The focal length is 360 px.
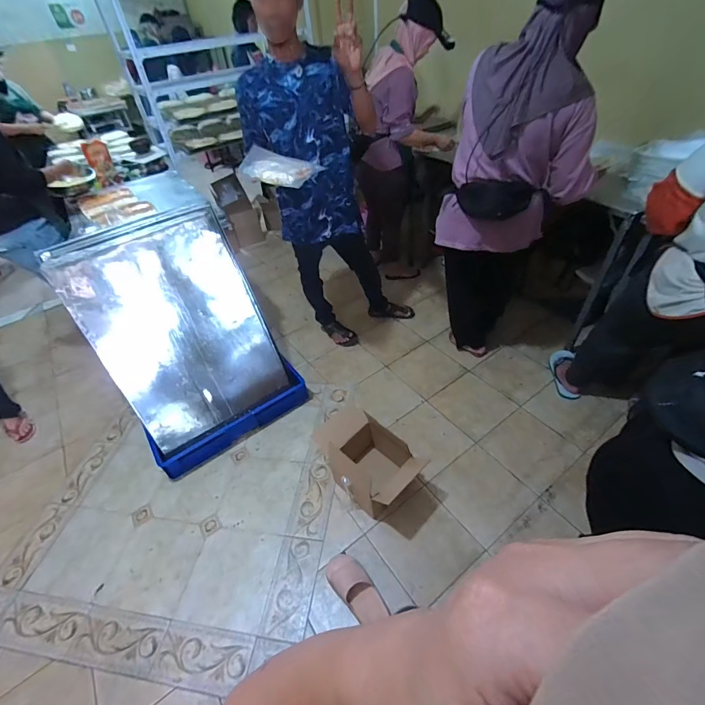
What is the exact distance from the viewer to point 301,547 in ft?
4.31

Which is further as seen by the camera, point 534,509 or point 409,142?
point 409,142

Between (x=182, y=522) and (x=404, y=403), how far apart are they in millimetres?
1046

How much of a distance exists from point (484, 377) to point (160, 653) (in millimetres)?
1640

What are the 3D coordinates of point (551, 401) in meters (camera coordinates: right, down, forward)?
(0.919, 0.229, 1.673)

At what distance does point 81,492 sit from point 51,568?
0.29 meters

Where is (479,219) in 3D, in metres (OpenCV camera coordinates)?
(0.467, -0.489, 1.327)

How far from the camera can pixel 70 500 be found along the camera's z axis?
4.994ft

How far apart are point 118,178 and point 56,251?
1145mm

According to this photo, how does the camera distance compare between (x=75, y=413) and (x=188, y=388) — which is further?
(x=75, y=413)

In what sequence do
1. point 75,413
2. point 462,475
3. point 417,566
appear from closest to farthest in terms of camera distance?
point 417,566
point 462,475
point 75,413

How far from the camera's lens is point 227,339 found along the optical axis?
157.5cm

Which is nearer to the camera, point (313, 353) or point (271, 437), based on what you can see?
point (271, 437)

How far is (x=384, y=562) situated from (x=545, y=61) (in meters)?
1.64

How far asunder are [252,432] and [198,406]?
0.27 meters

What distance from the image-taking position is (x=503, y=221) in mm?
1318

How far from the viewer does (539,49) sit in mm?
1029

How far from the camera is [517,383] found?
5.773 feet

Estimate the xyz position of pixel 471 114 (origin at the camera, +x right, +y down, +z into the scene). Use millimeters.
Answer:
(394, -791, 1203)

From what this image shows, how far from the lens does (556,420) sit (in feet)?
5.25

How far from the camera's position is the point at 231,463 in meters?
1.57

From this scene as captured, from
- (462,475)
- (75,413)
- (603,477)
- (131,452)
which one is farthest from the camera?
(75,413)

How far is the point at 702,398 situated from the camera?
0.47 m
